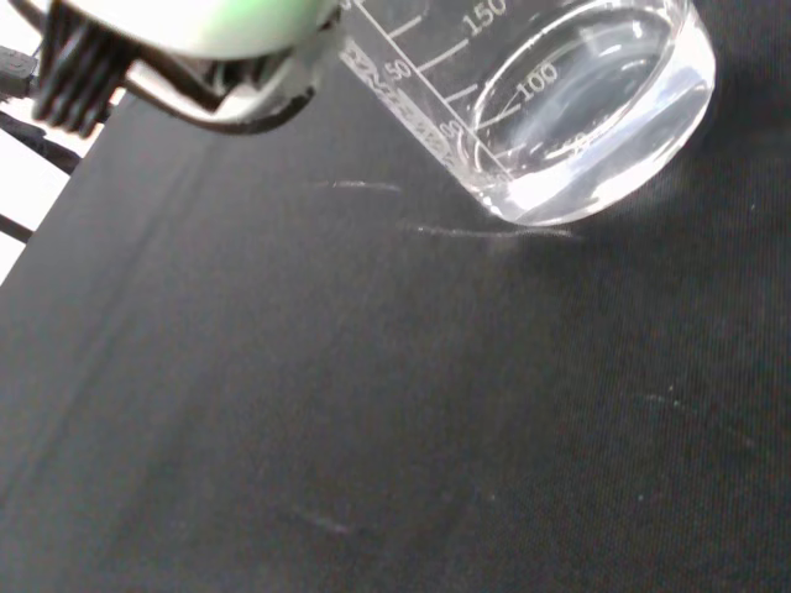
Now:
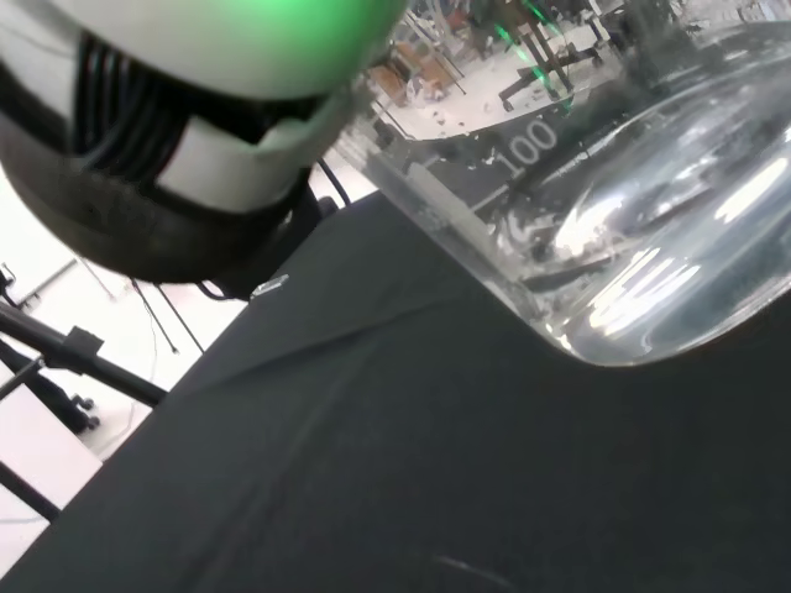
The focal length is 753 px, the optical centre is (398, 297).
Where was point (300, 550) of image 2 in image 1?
[223, 210]
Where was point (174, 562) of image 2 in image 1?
[120, 248]
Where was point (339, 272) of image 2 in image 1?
out of view
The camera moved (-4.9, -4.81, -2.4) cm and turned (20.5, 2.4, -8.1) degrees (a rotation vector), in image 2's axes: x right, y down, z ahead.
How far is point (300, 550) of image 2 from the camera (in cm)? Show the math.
Same point in image 1: (223, 210)
Lens distortion: small
Corrected for the turn = (223, 210) rotated by (-20.5, -2.4, 8.1) degrees = (181, 456)
Disparity in x = 181 - 300 = -119 px
Pixels from centre = 181 - 398 = -217 px
Depth = (focal length * move right - pixels from centre * move ahead) / disparity = (753 * (-4.9) - (-217) * (-2.4)) / (-119) = (-3689.7 - 520.8) / (-119) = -4210.5 / (-119) = 35.4 cm
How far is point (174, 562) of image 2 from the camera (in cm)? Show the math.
Same point in image 1: (120, 248)
Lens distortion: small
Corrected for the turn = (120, 248) rotated by (-20.5, -2.4, 8.1) degrees = (64, 480)
Disparity in x = 64 - 174 = -110 px
Pixels from centre = 64 - 398 = -334 px
Depth = (focal length * move right - pixels from centre * move ahead) / disparity = (753 * (-4.9) - (-334) * (-2.4)) / (-110) = (-3689.7 - 801.6) / (-110) = -4491.3 / (-110) = 40.8 cm
